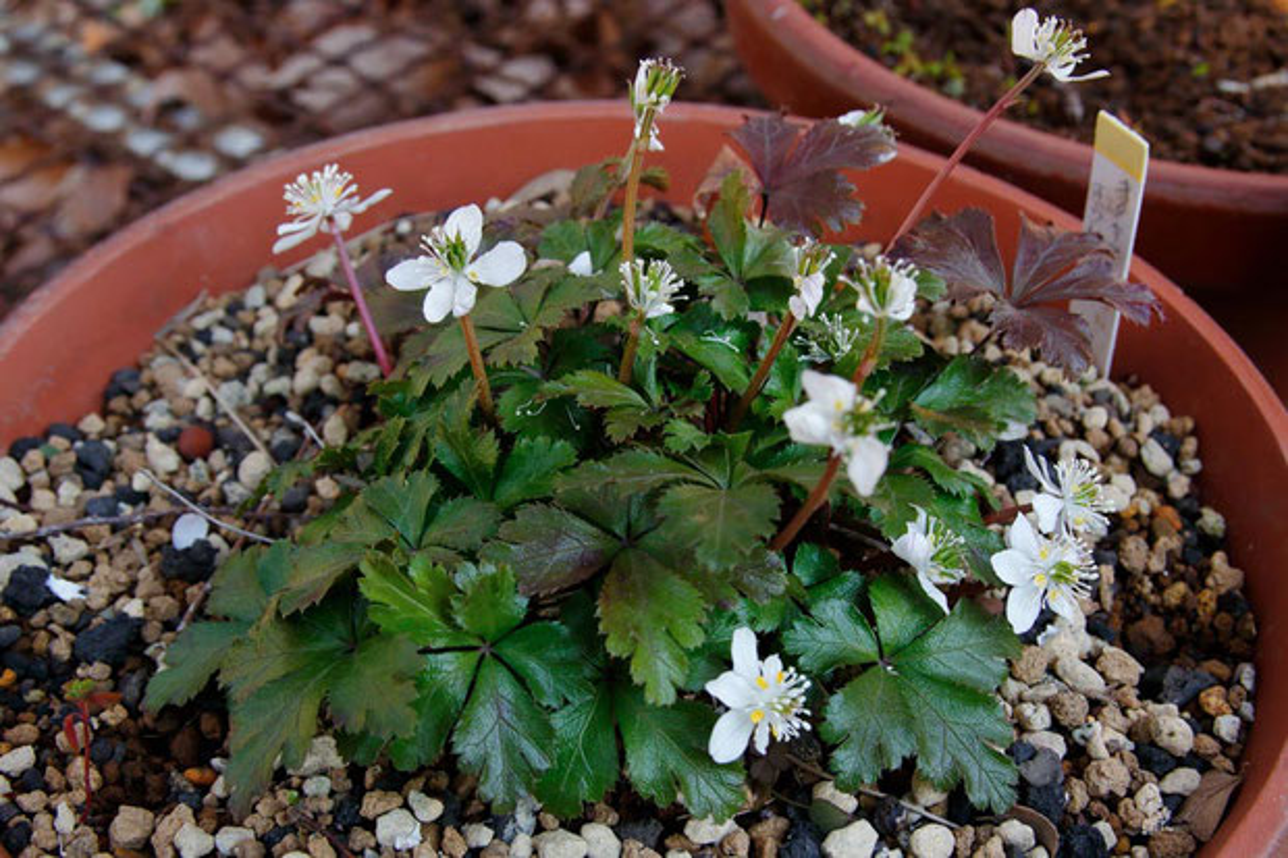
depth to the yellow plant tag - 11.4 inches
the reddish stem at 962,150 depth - 10.3 inches
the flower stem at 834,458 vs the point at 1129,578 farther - The point at 1129,578
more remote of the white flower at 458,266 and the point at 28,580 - The point at 28,580
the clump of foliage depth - 9.2 inches
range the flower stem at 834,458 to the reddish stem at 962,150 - 2.5 inches
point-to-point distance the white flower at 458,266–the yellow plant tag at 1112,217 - 4.2 inches
